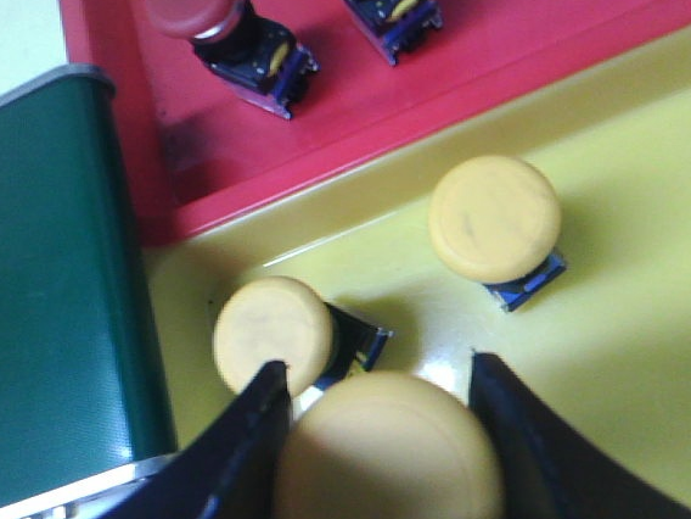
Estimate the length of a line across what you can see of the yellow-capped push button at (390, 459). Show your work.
Real size ~ 3.3 cm
Edges: (280, 459), (496, 459)
Apparent size = 496 - 280 = 216 px
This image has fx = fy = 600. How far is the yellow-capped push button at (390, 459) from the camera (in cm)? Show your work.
Distance from the camera = focal length * real size / apparent size = 600 * 3.3 / 216 = 9.2 cm
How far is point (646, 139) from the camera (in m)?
0.24
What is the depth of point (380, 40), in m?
0.25
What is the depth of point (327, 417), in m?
0.09
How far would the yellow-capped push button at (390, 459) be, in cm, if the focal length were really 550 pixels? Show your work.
Distance from the camera = focal length * real size / apparent size = 550 * 3.3 / 216 = 8.4 cm
